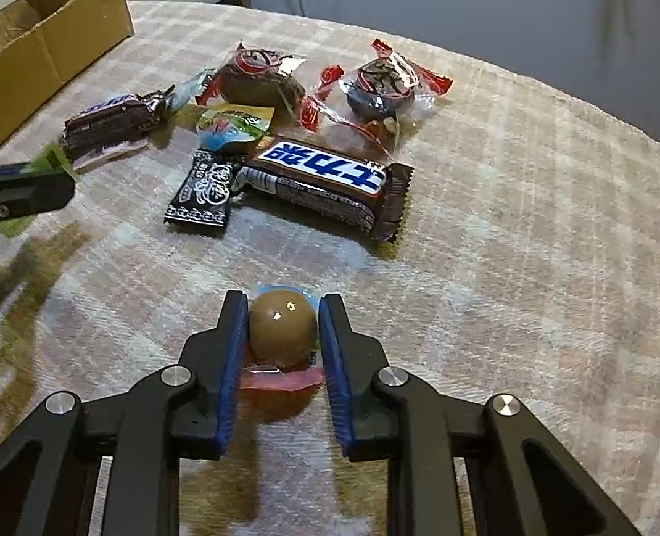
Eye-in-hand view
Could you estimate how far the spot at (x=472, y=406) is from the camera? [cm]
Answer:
Roughly 8.0 cm
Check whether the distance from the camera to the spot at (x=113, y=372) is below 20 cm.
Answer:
Yes
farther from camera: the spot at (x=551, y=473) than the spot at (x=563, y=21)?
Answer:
No
